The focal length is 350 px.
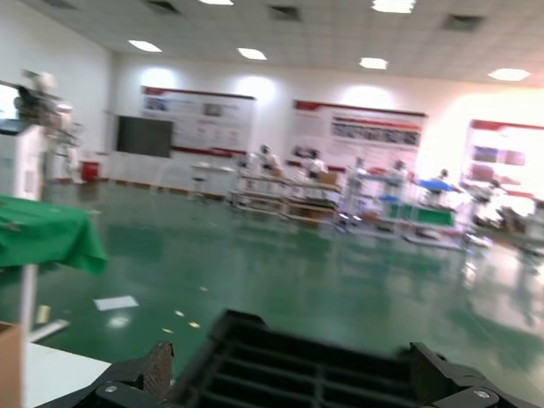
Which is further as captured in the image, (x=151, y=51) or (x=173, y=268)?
(x=151, y=51)

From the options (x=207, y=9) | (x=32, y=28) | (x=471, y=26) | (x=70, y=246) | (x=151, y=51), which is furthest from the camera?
(x=151, y=51)

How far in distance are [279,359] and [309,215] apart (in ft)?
20.736

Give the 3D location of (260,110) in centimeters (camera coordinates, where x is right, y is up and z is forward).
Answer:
(-24.6, 194.8, 713.4)

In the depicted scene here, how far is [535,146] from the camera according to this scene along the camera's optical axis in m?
6.051

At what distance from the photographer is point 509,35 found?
188.88 inches

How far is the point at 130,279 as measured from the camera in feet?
9.568

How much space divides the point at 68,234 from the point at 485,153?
671.1cm

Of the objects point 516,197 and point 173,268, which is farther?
point 516,197

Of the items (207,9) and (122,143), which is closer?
(207,9)

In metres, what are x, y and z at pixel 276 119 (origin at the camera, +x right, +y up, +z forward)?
(0.099, 1.729, 7.064)

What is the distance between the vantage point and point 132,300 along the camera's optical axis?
251.6cm

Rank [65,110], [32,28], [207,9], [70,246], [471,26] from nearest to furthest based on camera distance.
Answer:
[70,246]
[65,110]
[471,26]
[207,9]
[32,28]

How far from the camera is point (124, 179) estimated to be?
24.511 ft

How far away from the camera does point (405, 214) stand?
6106 millimetres

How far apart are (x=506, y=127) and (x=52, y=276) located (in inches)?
282.97

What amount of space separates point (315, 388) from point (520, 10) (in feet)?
18.145

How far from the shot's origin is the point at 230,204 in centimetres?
722.6

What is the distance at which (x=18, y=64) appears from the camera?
21.120 ft

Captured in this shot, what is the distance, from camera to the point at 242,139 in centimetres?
719.2

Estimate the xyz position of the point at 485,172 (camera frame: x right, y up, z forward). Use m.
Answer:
(3.867, 0.573, 6.187)

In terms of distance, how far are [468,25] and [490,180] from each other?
2785 millimetres

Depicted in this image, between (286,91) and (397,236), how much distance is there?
3.604 metres
